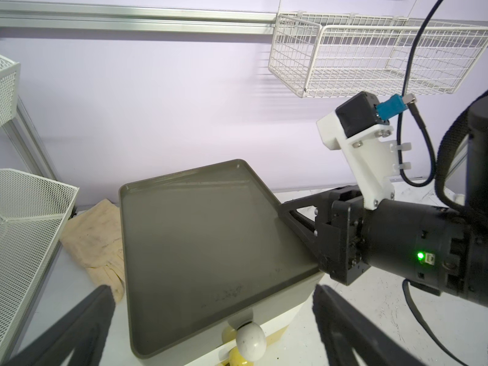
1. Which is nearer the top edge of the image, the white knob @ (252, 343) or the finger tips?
the finger tips
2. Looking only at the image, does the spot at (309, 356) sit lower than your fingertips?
yes
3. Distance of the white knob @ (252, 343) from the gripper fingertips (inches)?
5.3
